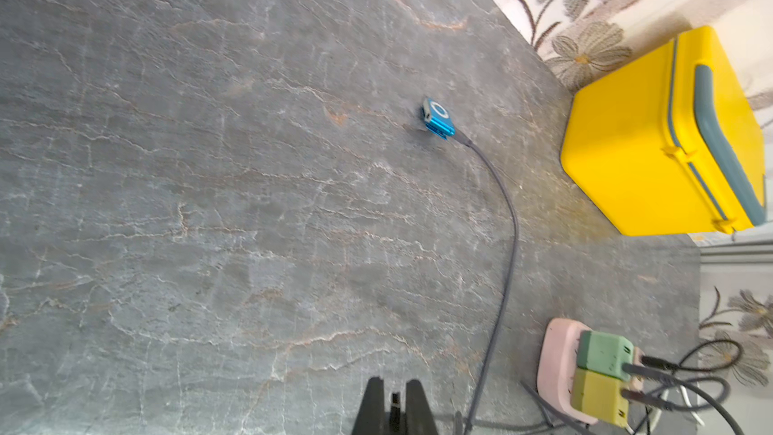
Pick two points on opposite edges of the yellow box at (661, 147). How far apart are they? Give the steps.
True span ≈ 23.5 cm
Edge pixels: (624, 66), (700, 231)
Apparent span = √((700 - 624)² + (231 - 66)²) = 182 px
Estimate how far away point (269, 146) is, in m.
0.23
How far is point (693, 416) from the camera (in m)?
0.58
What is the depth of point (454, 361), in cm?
30.1
